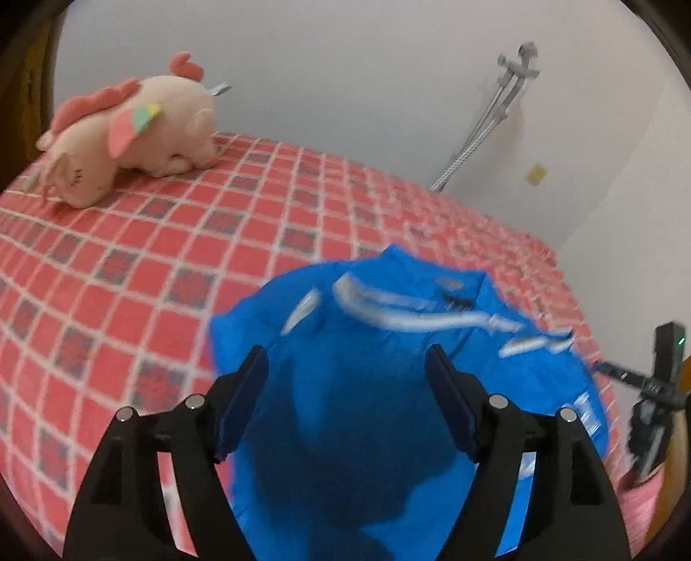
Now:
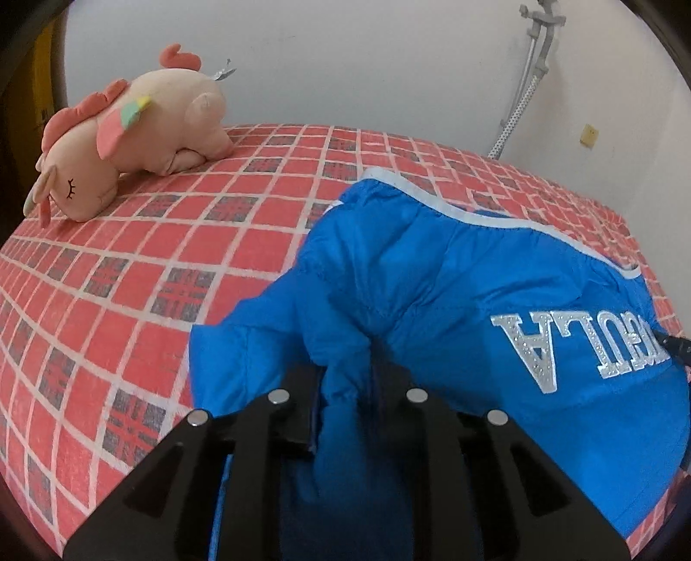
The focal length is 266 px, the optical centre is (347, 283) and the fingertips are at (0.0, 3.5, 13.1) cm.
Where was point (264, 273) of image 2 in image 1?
[253, 279]
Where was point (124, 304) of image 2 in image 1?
[140, 293]
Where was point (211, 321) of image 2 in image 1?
[218, 312]
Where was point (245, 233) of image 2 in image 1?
[236, 245]
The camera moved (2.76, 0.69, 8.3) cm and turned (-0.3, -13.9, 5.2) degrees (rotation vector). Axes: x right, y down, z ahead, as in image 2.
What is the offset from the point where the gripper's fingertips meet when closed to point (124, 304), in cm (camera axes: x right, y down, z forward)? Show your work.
Same point in image 1: (140, 293)
Lens distortion: too large to triangulate
Depth by eye ~ 14.3 cm
Right of the camera ~ -16.4 cm
Down from the camera ~ 1.5 cm
Offset = (right, down, depth) - fingertips = (-16.4, 1.5, 14.3) - (0.0, 3.5, 13.1) = (-16.4, -2.0, 1.2) cm
Is that point where the fingertips would close? no
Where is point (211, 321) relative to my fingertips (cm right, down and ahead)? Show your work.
Same point in image 1: (218, 312)
Lens distortion: large, but it mostly cancels out here
Without the rotation = (218, 312) rotated by (0.3, 13.9, -5.2) degrees = (293, 316)
Disparity in x = 293 - 211 = 82 px
Pixels from centre = 293 - 347 = -54 px
Depth = (focal length * move right - pixels from centre * move ahead) / disparity = (266 * 2.76 - (-54) * 8.3) / 82 = (734.16 - (-448.2)) / 82 = 1182.36 / 82 = 14.4 cm
Right of the camera ~ -8.2 cm
Down from the camera ~ 2.3 cm
Offset = (right, down, depth) - fingertips = (-8.2, 2.3, 14.4) - (0.0, 3.5, 13.1) = (-8.2, -1.2, 1.3) cm
Is that point where the fingertips would close? no
